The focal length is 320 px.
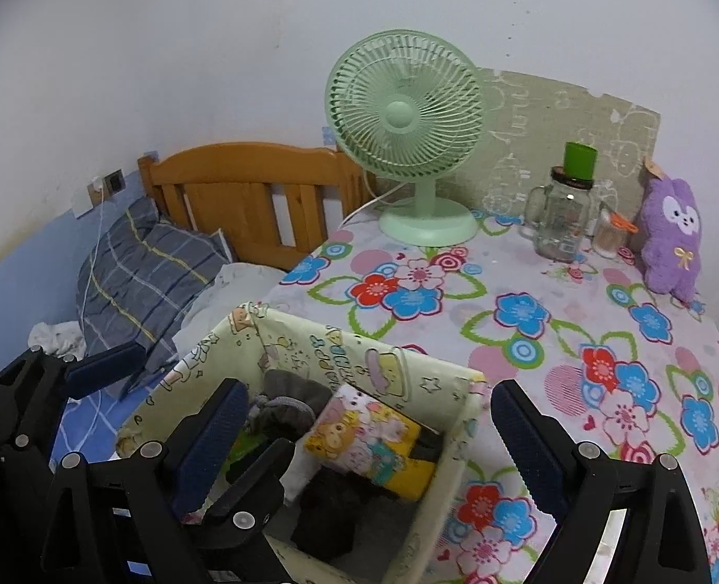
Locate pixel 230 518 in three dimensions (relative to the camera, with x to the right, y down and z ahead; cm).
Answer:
(-4.1, 7.0, 7.5)

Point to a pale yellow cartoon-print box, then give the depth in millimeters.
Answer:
[449,445], 160 millimeters

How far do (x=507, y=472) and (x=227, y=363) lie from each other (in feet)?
0.802

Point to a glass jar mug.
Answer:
(558, 221)

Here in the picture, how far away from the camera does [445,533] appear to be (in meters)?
0.179

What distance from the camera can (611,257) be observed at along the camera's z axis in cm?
43.7

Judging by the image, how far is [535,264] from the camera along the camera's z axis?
1.432 ft

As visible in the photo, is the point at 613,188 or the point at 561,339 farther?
the point at 613,188

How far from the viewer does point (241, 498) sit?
8.5 cm

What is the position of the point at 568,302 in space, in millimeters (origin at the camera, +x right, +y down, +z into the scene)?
(278, 14, 361)

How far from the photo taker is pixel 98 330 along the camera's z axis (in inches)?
26.17

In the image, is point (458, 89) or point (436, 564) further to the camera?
point (458, 89)

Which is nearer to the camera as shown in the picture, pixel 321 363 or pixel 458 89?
pixel 321 363

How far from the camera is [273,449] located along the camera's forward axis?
4.39 inches

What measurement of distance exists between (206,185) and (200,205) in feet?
0.313

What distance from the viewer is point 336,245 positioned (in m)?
0.510

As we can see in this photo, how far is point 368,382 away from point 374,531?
109 mm

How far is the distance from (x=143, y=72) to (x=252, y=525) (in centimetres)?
129.6

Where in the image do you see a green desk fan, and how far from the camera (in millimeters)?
[413, 131], 352 millimeters

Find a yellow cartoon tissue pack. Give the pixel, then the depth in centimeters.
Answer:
(366, 439), 16.7 centimeters

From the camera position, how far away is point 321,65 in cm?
54.5

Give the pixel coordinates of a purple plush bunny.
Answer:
(675, 240)
